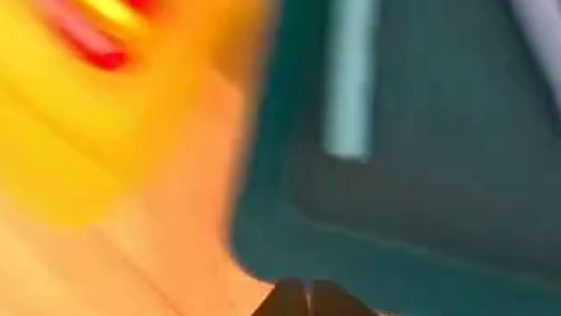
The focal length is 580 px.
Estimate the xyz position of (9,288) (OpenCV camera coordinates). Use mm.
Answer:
(-165, 79, 336)

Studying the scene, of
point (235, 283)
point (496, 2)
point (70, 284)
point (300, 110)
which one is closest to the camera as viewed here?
point (496, 2)

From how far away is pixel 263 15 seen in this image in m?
0.277

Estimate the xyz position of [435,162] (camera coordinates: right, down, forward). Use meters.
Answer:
(0.071, 0.003, 0.270)

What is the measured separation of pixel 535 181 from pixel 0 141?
0.886 ft

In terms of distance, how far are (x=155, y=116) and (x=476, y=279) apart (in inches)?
6.98

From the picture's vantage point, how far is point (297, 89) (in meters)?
0.271

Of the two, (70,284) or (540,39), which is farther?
(70,284)

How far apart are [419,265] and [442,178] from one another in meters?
0.043

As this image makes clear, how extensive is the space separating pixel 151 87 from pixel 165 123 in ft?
0.063

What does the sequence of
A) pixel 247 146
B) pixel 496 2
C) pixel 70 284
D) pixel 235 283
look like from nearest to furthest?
pixel 247 146 → pixel 496 2 → pixel 235 283 → pixel 70 284

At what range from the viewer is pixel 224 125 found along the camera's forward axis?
29.0 cm

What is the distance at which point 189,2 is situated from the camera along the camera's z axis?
0.284m

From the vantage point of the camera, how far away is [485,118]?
0.860ft

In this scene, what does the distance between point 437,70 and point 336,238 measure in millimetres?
92

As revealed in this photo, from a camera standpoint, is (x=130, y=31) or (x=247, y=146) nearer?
(x=247, y=146)

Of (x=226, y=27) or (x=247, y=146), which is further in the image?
(x=226, y=27)

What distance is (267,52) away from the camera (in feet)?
0.746

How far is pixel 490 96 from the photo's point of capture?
0.260 m

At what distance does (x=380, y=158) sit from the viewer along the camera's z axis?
0.275m

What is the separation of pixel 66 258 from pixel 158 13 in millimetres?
148

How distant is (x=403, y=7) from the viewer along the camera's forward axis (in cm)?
26.3

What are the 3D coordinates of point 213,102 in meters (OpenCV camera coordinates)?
(-0.034, -0.027, 0.289)
